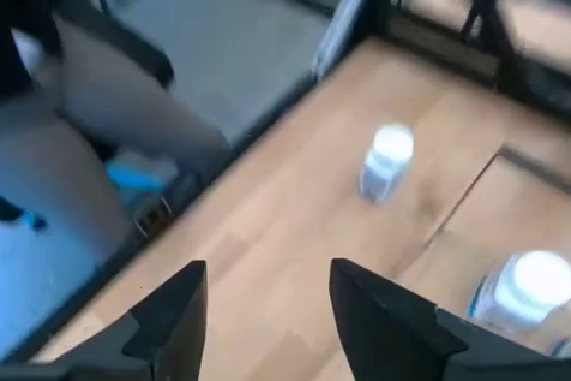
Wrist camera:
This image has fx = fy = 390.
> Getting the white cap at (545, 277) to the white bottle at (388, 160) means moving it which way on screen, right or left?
left
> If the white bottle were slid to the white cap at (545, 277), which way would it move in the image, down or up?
down
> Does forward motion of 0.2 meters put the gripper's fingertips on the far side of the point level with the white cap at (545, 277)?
yes
